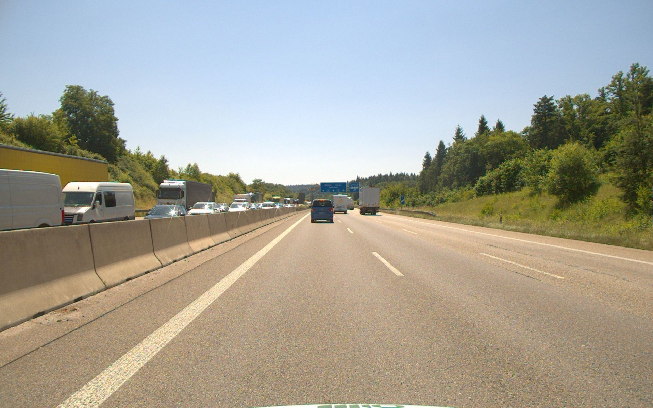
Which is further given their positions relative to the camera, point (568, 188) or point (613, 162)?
point (568, 188)

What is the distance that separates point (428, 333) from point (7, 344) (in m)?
4.74

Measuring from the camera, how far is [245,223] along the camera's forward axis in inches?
1169

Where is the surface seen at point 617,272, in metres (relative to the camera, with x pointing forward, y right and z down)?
(12.70, 6.60, 1.59)

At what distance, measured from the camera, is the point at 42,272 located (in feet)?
26.1

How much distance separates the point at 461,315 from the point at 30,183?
1619cm

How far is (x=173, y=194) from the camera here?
198 ft

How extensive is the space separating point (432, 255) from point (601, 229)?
17179mm

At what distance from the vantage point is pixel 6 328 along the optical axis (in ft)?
21.6

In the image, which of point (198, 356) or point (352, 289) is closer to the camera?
point (198, 356)

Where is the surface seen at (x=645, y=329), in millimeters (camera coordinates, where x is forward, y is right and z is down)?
(6912, 3949, 1545)

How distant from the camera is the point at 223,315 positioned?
7.54 m

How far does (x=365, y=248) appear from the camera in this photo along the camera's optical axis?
19.1 metres

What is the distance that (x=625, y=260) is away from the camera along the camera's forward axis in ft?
51.4

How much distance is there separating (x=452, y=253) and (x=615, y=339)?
1124 cm

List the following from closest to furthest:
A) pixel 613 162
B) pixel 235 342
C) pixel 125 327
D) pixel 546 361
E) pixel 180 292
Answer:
pixel 546 361
pixel 235 342
pixel 125 327
pixel 180 292
pixel 613 162

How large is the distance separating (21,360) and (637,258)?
16.2 meters

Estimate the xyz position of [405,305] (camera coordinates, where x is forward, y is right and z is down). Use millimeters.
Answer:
(8290, 1110, 1510)

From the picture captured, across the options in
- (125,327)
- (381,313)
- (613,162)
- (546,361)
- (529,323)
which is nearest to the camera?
(546,361)

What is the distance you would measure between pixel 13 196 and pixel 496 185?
65428mm

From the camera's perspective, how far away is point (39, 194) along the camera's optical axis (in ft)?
61.7

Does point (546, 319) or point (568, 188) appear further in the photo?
point (568, 188)

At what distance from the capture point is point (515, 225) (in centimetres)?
3487
